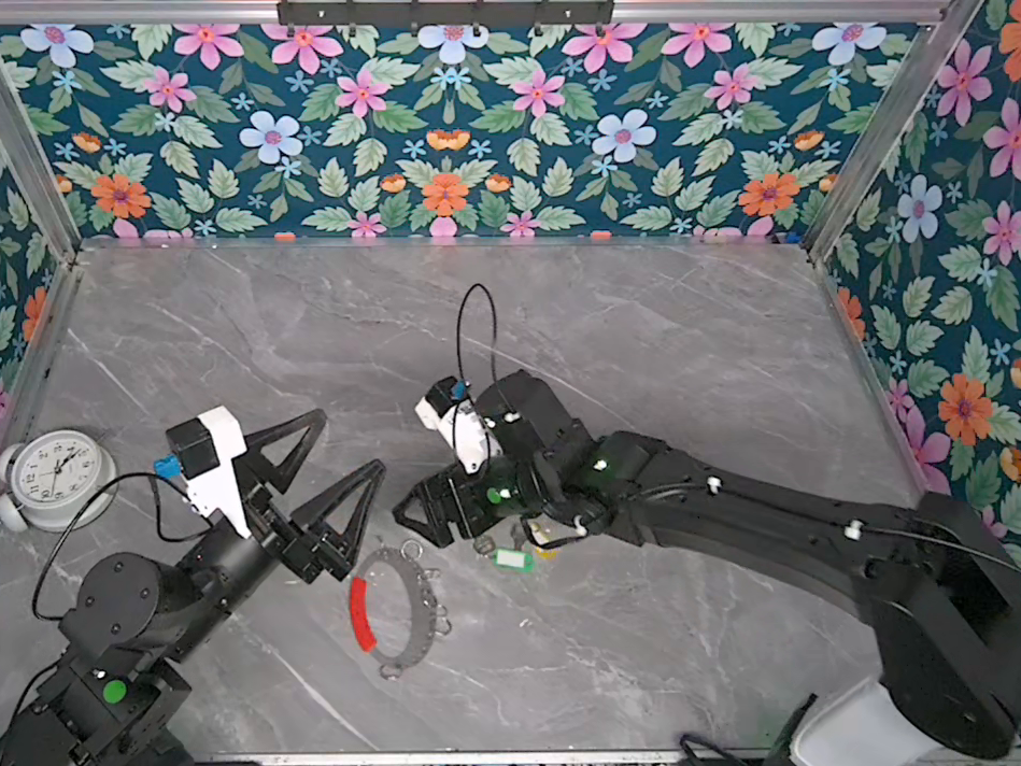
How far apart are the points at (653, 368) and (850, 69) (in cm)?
46.8
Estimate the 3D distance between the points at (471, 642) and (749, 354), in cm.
56.2
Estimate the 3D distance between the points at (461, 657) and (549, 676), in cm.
9.5
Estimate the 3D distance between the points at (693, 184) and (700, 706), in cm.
72.4
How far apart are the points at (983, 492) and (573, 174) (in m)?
0.650
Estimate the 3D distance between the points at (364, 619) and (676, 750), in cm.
34.2
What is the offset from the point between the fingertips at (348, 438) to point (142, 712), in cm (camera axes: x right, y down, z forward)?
-13.8, 17.9, -8.3
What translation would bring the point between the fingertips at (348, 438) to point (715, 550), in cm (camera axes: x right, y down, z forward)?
27.0, 7.0, -6.7
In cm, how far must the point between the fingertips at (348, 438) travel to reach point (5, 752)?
31.0
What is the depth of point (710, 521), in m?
0.554
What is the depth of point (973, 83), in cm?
94.5
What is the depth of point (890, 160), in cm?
110.5
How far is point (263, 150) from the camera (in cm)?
113.8
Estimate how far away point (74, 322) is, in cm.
114.4
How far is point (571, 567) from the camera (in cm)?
90.8
